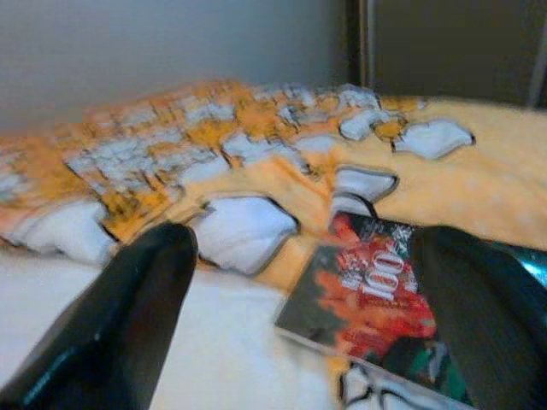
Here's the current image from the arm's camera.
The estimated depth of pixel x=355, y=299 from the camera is two hundred fifty-one millimetres.
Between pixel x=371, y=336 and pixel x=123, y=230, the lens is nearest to pixel x=371, y=336.
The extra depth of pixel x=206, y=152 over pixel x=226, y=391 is three hundred fifty-one millimetres.
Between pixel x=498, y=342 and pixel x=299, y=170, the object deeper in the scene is pixel x=299, y=170.
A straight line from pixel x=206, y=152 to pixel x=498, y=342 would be five hundred fifty-two millimetres long.
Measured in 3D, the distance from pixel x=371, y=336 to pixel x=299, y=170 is two hundred fourteen millimetres.
